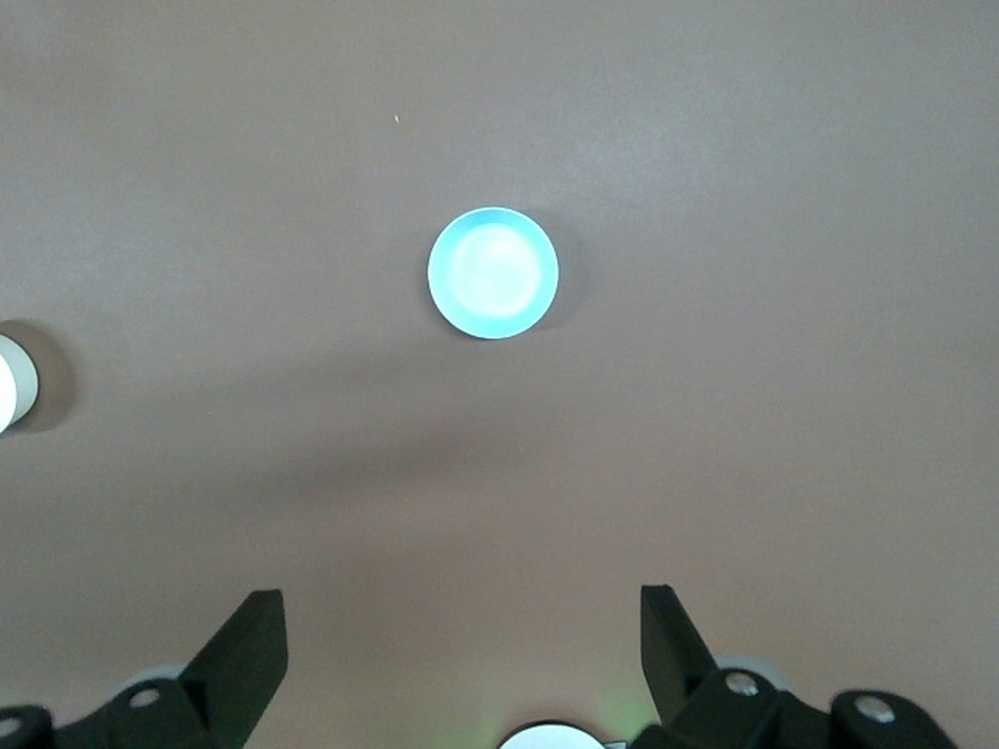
Planning a pinch grasp on the blue bowl near <492, 272>: how wide is it, in mm? No need to be exact. Reply in plain English. -> That'd be about 123 mm.
distance from camera to the blue bowl near <492, 272>, in mm? No need to be exact. Reply in plain English. -> Roughly 586 mm from the viewpoint.
Depth estimate for the white bowl near <14, 400>, please. Report lengths in mm. No need to be exact. Reply in plain English. -> 589 mm, roughly.
